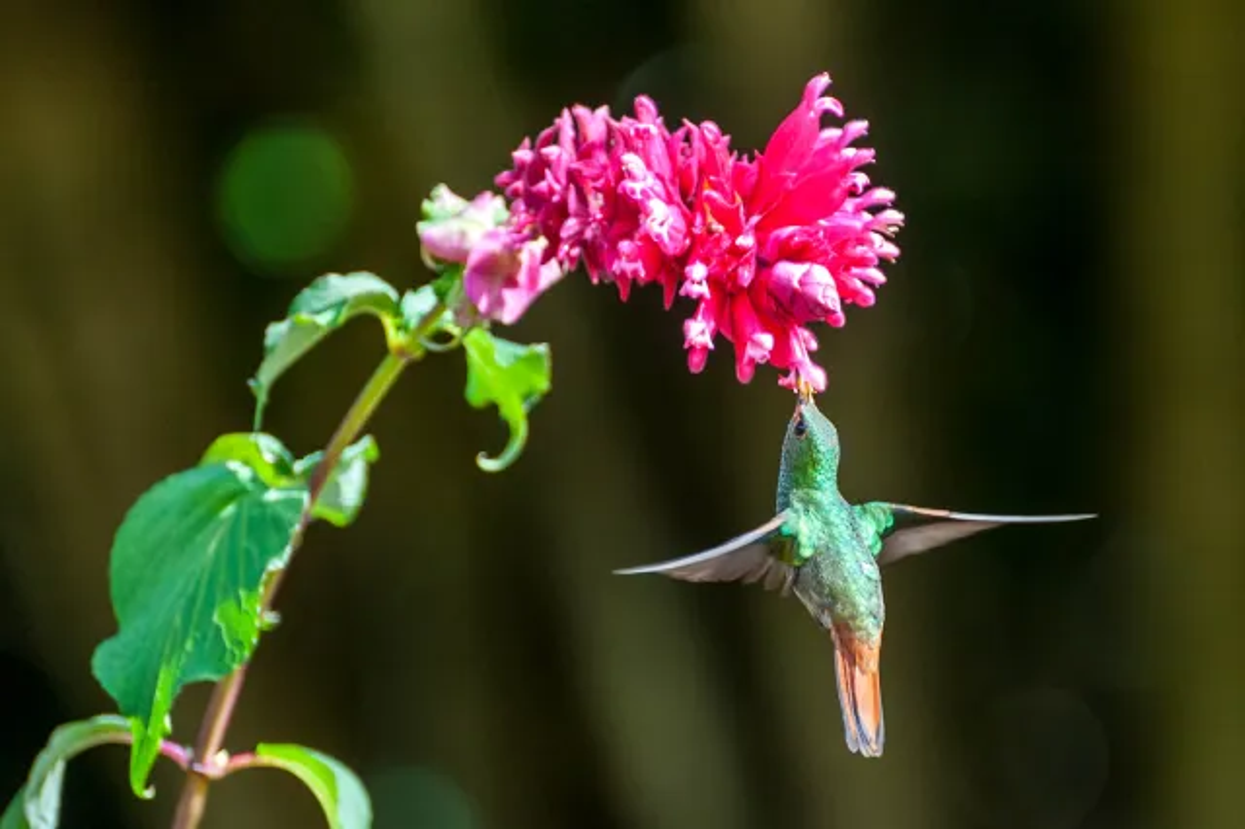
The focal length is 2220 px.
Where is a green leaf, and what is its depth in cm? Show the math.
Location: (189, 590)
Opposite edges: (131, 785), (244, 466)
Apparent size = sqrt((244 - 131)^2 + (785 - 466)^2) = 338 px
Actual size ≈ 8.2 cm
Depth = focal length * actual size / apparent size = 2220 * 8.2 / 338 = 53.9 cm
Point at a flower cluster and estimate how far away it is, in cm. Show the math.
Location: (693, 226)
Opposite edges: (421, 234), (891, 242)
Apparent size = sqrt((891 - 421)^2 + (242 - 234)^2) = 470 px
Actual size ≈ 10.5 cm
Depth = focal length * actual size / apparent size = 2220 * 10.5 / 470 = 49.6 cm
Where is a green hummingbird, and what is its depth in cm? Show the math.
Location: (833, 561)
Opposite edges: (802, 390), (880, 756)
Apparent size = sqrt((880 - 802)^2 + (756 - 390)^2) = 374 px
Actual size ≈ 8.8 cm
Depth = focal length * actual size / apparent size = 2220 * 8.8 / 374 = 52.2 cm
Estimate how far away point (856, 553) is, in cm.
53.0
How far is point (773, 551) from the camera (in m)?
0.521
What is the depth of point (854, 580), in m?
0.528
